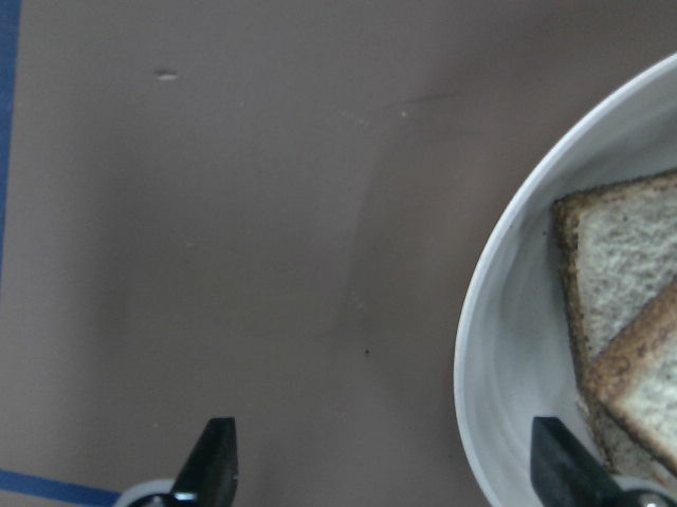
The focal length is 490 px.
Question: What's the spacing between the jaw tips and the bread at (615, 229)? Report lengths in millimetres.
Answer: 97 millimetres

